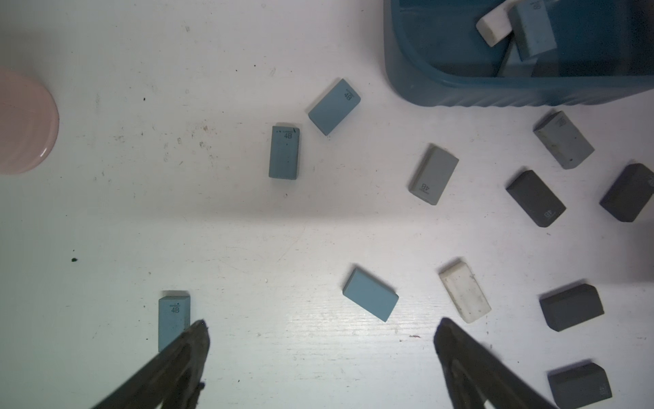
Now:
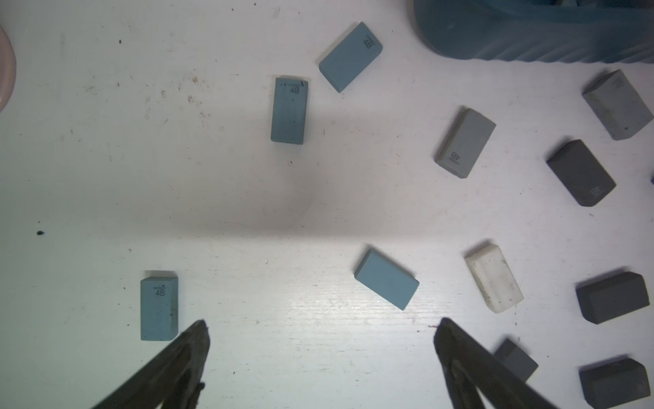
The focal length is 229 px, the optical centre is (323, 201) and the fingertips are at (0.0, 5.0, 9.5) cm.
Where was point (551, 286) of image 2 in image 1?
[517, 298]
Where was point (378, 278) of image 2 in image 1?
[363, 294]
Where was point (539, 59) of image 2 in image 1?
[493, 105]
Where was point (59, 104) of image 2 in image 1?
[93, 151]
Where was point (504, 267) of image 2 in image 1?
[472, 282]
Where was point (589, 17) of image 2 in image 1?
[519, 84]
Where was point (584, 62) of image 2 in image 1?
[532, 106]
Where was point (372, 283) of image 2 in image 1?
[358, 298]
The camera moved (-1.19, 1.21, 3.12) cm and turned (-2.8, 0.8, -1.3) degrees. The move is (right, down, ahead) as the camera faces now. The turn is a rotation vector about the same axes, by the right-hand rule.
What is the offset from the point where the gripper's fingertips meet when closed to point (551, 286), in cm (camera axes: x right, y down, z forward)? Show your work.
Same point in image 1: (517, 298)
Lens distortion: small
Corrected for the turn = (517, 298) rotated by (2.8, -0.8, 1.3) degrees = (506, 288)
Disparity in x = 506 - 551 = -45 px
Pixels from centre = 506 - 323 = 183 px
Depth = (focal length · move right - pixels from centre · move ahead) / disparity = (229 · (-1.19) - 183 · 3.12) / (-45) = (-272.51 - 570.96) / (-45) = -843.47 / (-45) = 18.7 cm
Right of the camera ≈ 18.6 cm
Down from the camera ≈ 6.5 cm
Offset = (right, down, depth) - fingertips = (18.6, 6.5, 18.7) - (0.0, 5.0, 9.5) = (18.6, 1.5, 9.2) cm
Is that point where the fingertips would close? no
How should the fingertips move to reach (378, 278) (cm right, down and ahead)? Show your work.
Same point in image 1: (363, 294)
Lens distortion: small
Corrected for the turn = (363, 294) rotated by (2.8, -0.8, 1.3) degrees = (357, 282)
Disparity in x = 357 - 378 = -21 px
Pixels from centre = 357 - 323 = 34 px
Depth = (focal length · move right - pixels from centre · move ahead) / disparity = (229 · (-1.19) - 34 · 3.12) / (-21) = (-272.51 - 106.08) / (-21) = -378.59 / (-21) = 18.0 cm
Right of the camera ≈ 4.3 cm
Down from the camera ≈ 5.7 cm
Offset = (right, down, depth) - fingertips = (4.3, 5.7, 18.0) - (0.0, 5.0, 9.5) = (4.3, 0.7, 8.5) cm
Is that point where the fingertips would close? no
